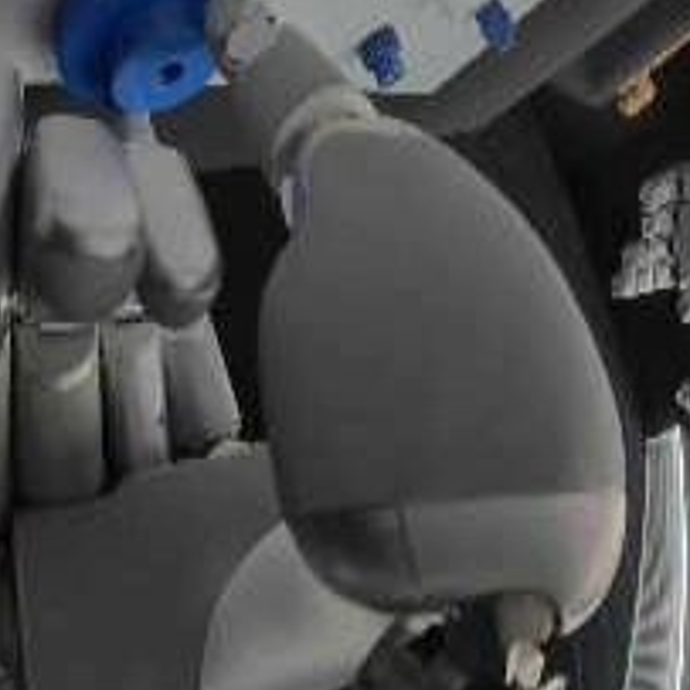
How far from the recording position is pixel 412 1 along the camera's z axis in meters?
0.193

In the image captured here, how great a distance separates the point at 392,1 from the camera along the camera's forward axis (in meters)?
0.184

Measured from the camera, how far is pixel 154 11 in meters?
0.095

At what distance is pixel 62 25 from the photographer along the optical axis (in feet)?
0.291

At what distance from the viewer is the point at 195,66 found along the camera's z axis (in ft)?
0.381

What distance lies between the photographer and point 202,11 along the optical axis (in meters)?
0.100

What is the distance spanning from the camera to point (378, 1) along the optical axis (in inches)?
7.07

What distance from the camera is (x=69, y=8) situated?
86 mm
